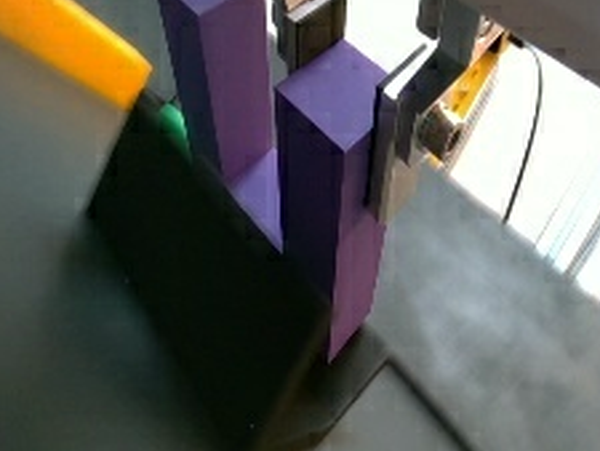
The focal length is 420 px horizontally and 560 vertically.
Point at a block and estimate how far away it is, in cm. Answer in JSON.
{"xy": [212, 1], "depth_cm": 14.7}
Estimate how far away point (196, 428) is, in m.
0.133
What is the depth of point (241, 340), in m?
0.139
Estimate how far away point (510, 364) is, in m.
0.355
